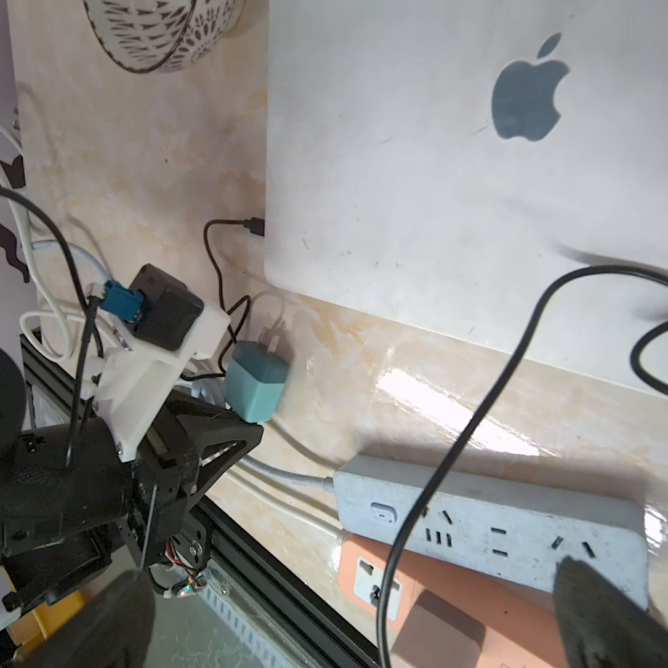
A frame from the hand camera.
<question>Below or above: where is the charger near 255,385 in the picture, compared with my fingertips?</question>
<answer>above</answer>
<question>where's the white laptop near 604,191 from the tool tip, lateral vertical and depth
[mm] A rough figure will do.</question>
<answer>right by 104 millimetres, up by 69 millimetres and forward by 122 millimetres</answer>
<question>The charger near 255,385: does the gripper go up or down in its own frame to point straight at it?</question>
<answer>down</answer>
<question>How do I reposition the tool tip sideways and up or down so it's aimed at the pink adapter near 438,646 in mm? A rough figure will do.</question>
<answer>right by 45 millimetres and down by 143 millimetres</answer>
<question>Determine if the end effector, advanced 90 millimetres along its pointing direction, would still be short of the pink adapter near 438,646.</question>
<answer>no</answer>
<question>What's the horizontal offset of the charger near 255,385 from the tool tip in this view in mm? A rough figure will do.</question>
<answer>left by 70 millimetres</answer>
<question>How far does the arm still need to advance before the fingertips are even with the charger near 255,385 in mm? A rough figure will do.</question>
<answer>around 190 millimetres</answer>
